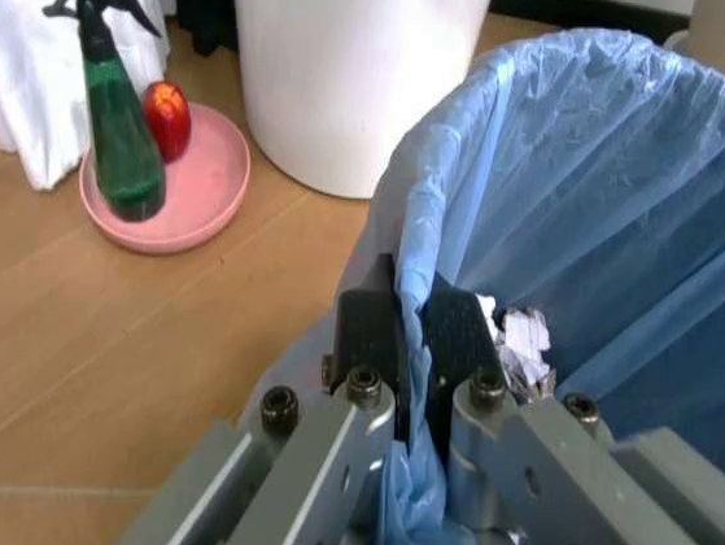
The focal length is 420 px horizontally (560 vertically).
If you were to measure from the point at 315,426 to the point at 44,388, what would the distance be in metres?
0.483

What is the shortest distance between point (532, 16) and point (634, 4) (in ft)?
0.796

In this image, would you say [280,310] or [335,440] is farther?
[280,310]

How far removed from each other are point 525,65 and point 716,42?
2.553ft

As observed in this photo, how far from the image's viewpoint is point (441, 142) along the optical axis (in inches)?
4.94

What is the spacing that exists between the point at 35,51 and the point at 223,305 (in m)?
0.295

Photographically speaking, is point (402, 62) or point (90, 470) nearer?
point (90, 470)

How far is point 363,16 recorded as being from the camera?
1.501ft

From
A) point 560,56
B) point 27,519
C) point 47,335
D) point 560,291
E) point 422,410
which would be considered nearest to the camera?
point 422,410

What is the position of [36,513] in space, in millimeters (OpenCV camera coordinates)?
(-295, 164, 382)

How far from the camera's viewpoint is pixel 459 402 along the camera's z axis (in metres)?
0.086

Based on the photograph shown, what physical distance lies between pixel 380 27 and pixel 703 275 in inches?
14.19

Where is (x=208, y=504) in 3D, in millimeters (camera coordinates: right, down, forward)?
(-26, 29, 71)

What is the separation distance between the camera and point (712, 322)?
21.2 cm

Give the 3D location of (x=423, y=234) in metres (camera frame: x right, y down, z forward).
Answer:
(0.016, -0.007, 0.107)

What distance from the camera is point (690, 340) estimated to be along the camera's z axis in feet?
0.726

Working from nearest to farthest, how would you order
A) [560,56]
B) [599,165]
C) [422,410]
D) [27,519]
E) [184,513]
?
[184,513] → [422,410] → [560,56] → [599,165] → [27,519]

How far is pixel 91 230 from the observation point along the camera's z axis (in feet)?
1.750

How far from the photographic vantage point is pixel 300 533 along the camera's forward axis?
65 millimetres

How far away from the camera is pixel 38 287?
0.486 metres

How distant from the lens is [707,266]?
0.204 m

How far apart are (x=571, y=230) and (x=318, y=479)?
0.655ft
